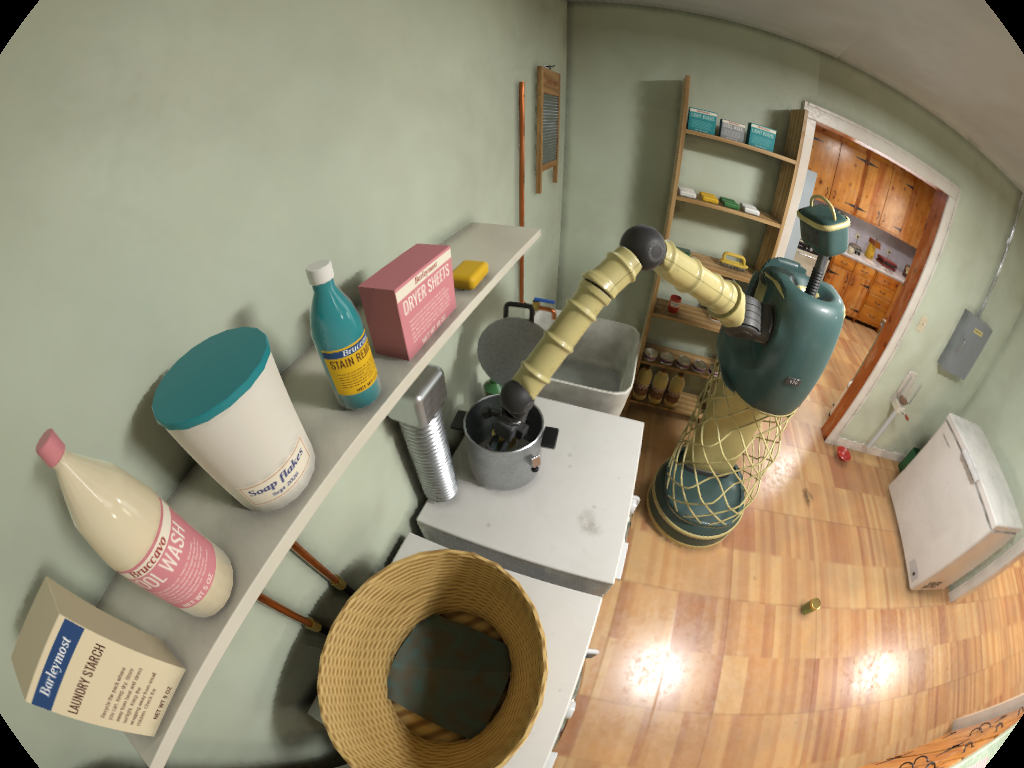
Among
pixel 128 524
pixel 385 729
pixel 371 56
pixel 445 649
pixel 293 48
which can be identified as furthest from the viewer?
pixel 445 649

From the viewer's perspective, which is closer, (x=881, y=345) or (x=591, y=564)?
(x=591, y=564)

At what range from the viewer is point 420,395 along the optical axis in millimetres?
705

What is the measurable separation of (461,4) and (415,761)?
164.2 cm

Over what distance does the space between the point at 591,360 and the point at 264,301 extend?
163.9cm

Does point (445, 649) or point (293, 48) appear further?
point (445, 649)

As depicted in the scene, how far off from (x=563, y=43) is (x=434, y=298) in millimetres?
1702

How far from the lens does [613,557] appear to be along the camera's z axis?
878mm

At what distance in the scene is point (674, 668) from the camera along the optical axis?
1.211 meters

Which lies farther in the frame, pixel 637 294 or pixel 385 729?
pixel 637 294

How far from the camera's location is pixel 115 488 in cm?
13.9

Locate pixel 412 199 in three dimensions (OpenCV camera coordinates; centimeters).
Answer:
(-20.4, -37.9, 67.1)

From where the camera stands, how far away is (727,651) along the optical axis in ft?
4.009

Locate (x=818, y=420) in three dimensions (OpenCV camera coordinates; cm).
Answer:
(254.1, 30.3, 229.0)

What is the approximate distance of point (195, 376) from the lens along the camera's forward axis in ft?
0.789

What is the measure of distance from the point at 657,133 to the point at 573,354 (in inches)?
49.32

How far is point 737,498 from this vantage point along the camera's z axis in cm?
163.3

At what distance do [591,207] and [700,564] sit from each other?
2013mm

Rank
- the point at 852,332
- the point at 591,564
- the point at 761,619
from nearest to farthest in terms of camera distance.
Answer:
1. the point at 591,564
2. the point at 761,619
3. the point at 852,332

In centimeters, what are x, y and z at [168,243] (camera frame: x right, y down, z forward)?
(-37.4, -15.3, 25.3)

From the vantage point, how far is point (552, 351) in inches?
32.92

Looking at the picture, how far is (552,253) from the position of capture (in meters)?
1.925

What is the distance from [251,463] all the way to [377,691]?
2.257 ft
